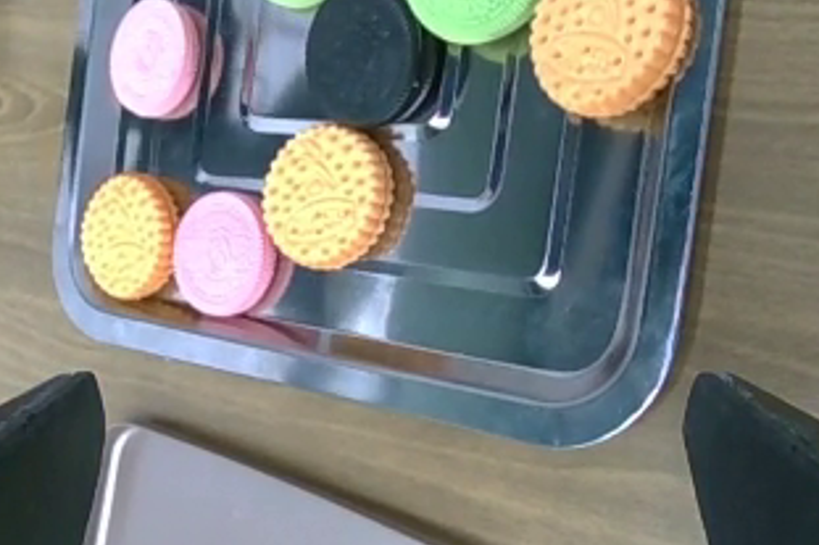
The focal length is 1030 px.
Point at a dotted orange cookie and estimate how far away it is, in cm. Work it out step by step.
Pixel: (330, 188)
Endpoints: (329, 125), (329, 269)
Size in the image = 269 - 125 = 144 px
True size ≈ 4.7 cm
Distance from the camera = focal length × true size / size in the image = 1030 × 4.7 / 144 = 33.6 cm
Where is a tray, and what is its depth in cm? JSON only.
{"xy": [522, 319], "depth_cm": 30.6}
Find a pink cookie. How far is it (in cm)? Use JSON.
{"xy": [230, 269], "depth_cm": 36.3}
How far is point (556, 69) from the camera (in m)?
0.292
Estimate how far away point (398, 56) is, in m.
0.318
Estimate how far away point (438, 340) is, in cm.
32.2
